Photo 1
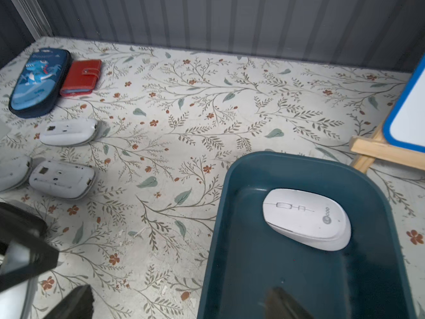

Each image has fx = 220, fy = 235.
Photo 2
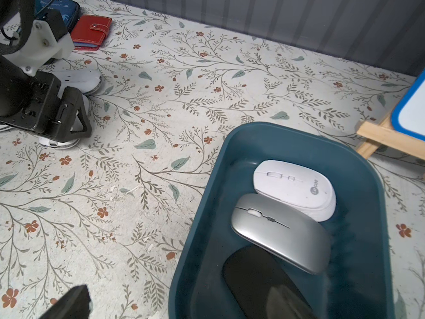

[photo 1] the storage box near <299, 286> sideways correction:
0.132 metres right.
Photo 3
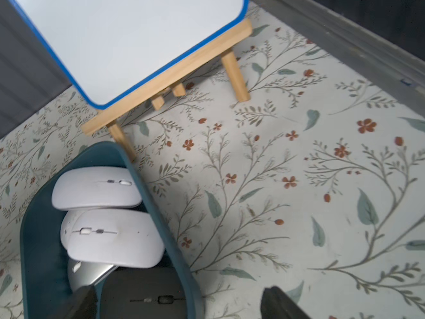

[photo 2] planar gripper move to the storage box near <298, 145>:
0.142 metres right / 0.000 metres up.
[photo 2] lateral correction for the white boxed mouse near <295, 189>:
Right.
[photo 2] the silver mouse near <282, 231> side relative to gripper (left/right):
Right.
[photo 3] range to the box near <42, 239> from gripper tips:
0.267 metres.
